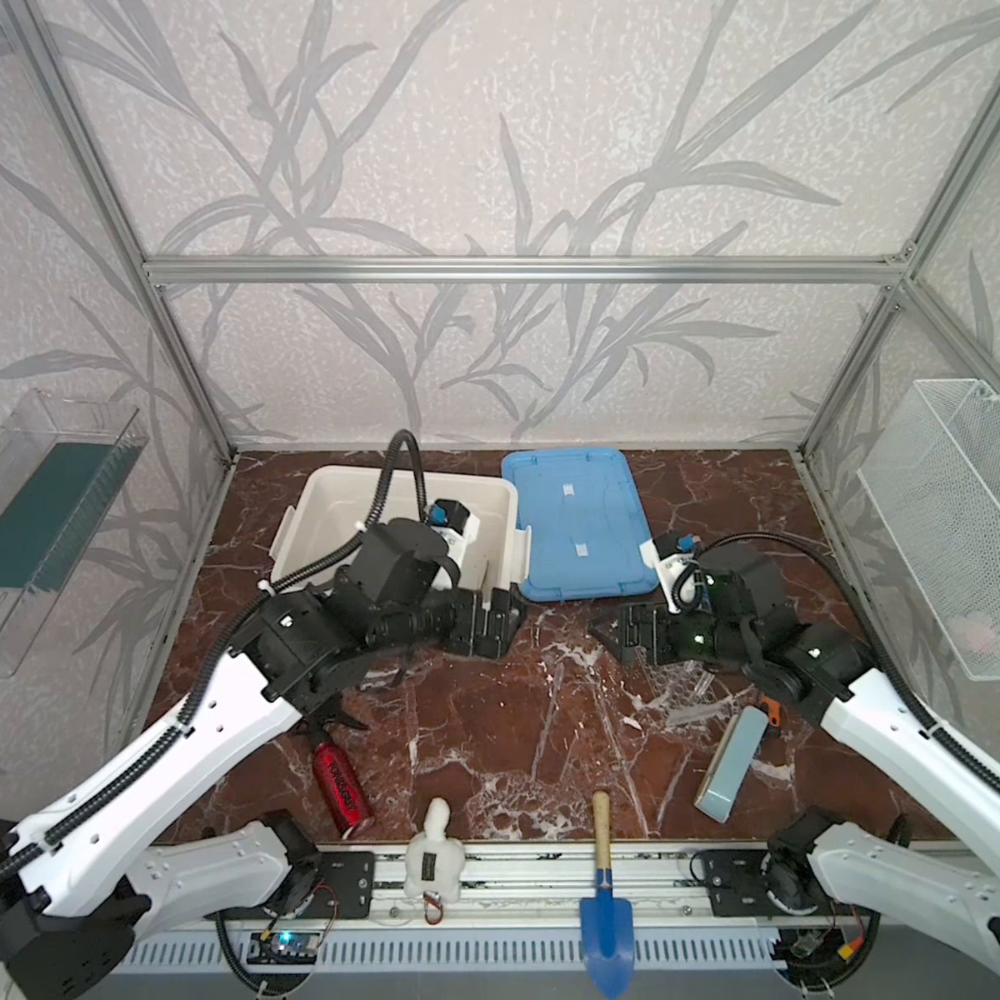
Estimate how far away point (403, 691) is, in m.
0.92
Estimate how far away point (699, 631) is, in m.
0.65
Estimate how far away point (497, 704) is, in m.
0.91
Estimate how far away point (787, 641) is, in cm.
56.0
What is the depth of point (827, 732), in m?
0.53
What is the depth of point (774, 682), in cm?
54.5
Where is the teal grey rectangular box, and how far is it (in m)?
(717, 794), 0.780 m
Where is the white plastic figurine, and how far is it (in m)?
(435, 860), 0.737 m
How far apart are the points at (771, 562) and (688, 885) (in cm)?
46.2
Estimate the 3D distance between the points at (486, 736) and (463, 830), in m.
0.12
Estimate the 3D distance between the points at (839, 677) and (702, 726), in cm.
40.7
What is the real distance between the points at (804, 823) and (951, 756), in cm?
27.6
